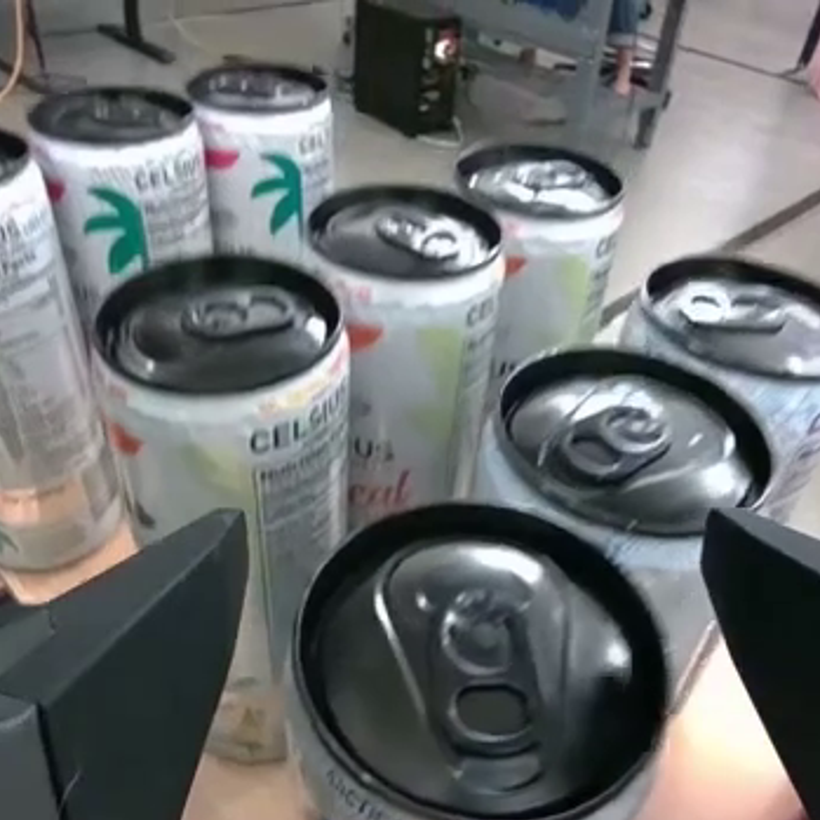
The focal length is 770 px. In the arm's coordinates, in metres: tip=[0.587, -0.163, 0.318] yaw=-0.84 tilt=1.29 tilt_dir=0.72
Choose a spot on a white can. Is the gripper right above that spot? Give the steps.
White can: at (482, 670)
Where the gripper would land: (487, 601)
Error right in the picture ≈ -0.002 m
Error up in the picture ≈ -0.011 m
Picture right, in the arm's axes = (cos(yaw), sin(yaw)) = (cos(-0.84), sin(-0.84)) = (0.667, -0.745)
Picture up, in the arm's axes = (-sin(yaw), cos(yaw)) = (0.745, 0.667)
Move = error right × picture right + error up × picture up = -0.002 × (0.667, -0.745) + (-0.011) × (0.745, 0.667) = (-0.010, -0.006) m
New position = tip + move = (0.587, -0.163) + (-0.010, -0.006) = (0.577, -0.169) m
Length of the move = √((-0.010)² + (-0.006)²) = 0.012 m
Lined up (within 0.02 m)? 0.012 < 0.02, so yes
